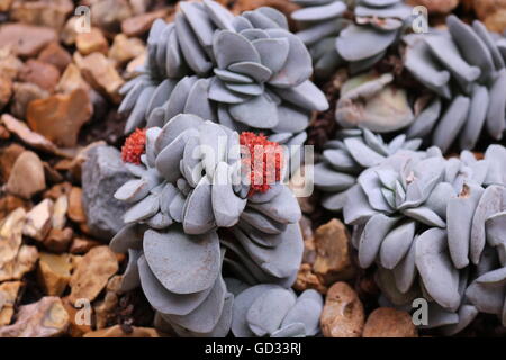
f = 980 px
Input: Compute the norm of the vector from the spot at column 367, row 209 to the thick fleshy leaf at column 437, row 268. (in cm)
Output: 4
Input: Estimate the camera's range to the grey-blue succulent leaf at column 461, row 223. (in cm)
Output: 43
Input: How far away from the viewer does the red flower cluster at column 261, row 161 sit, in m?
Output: 0.42
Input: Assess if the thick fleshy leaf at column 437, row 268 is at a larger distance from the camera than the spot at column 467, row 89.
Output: No.
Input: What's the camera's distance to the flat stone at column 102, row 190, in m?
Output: 0.48
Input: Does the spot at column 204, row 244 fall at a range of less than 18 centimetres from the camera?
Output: No.
